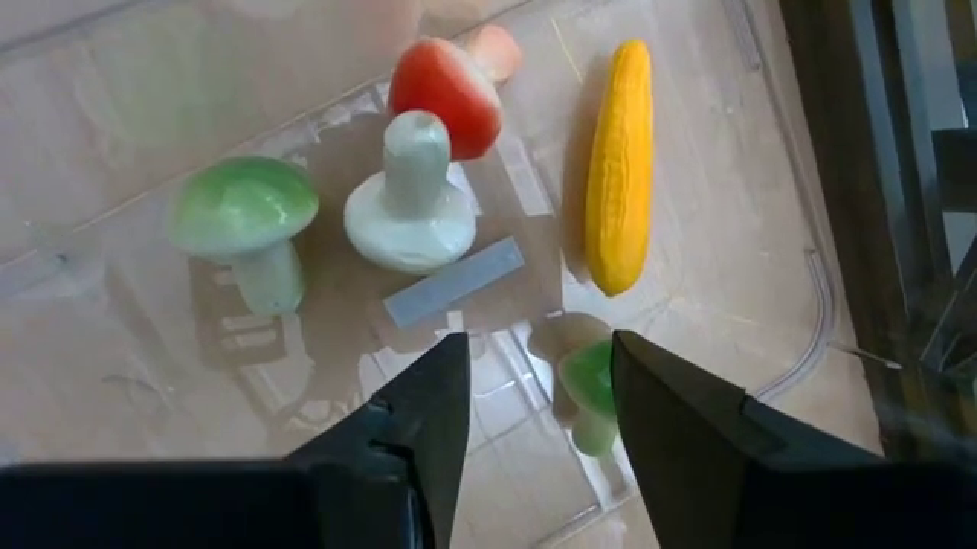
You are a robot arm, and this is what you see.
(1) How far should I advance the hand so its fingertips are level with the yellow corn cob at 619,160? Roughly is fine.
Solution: Around 3 cm to go.
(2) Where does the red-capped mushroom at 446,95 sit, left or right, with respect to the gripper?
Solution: Left, no doubt.
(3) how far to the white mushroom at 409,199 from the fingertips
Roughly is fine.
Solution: Something like 4 cm.
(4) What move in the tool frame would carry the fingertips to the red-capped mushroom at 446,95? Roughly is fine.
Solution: The gripper should go 2 cm to the left, 5 cm up and 1 cm forward.
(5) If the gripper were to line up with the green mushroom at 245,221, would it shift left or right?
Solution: Left, that's it.
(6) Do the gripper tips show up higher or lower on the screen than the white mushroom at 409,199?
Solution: The gripper tips are lower in the camera image.
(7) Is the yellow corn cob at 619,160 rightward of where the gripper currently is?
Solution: yes
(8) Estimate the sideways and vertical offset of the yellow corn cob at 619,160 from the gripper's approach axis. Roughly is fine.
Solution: The in-plane displacement from the gripper axis to the yellow corn cob at 619,160 amounts to 2 cm to the right and 4 cm up.
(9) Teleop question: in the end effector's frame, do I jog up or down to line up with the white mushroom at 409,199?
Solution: To aim directly at the white mushroom at 409,199, the end effector must shift, in its own frame, up.
